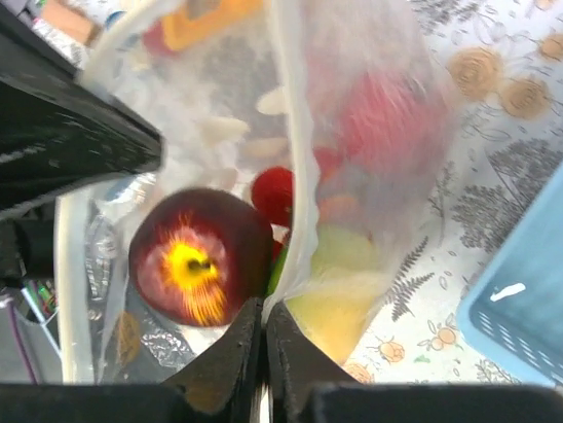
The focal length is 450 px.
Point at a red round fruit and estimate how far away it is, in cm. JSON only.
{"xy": [200, 246], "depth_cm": 18.6}
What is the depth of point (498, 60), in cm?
32.4
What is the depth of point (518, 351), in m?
0.263
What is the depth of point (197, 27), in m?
0.403
